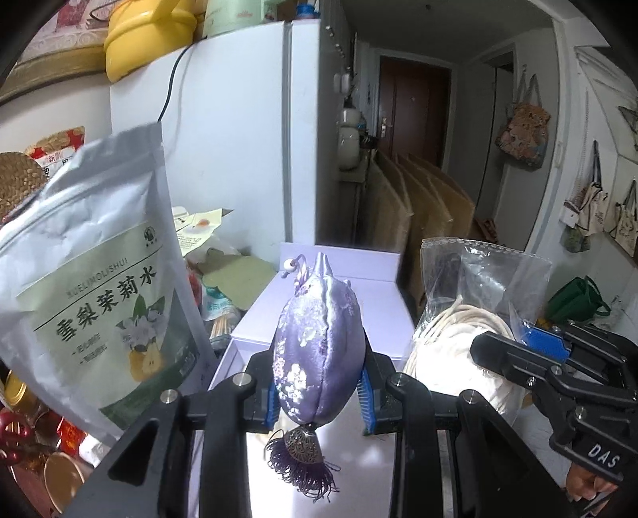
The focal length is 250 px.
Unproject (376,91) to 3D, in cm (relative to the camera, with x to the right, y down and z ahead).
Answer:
(69.5, -210.6, 227.3)

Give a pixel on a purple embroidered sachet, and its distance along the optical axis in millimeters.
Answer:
[319, 351], 75 millimeters

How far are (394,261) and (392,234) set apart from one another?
70 millimetres

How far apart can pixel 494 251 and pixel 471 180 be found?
272.4 cm

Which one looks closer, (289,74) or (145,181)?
(145,181)

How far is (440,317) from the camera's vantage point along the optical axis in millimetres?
119

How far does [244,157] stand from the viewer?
1.221ft

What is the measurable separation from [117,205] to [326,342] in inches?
6.36

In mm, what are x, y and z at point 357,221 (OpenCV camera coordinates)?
(190, -229, 1137)

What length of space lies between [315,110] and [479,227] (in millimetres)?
1580

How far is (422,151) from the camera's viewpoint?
8.893 ft

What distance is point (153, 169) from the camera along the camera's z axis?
140 mm

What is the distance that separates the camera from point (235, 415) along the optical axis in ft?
0.20

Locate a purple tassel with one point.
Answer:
(302, 468)

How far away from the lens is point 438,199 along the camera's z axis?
1.564ft

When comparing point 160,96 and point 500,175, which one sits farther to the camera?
point 500,175

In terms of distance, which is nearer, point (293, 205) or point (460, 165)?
point (293, 205)

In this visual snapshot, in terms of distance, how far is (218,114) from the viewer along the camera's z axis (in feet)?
1.08

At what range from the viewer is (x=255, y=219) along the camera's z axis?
439 mm

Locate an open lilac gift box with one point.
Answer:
(351, 274)
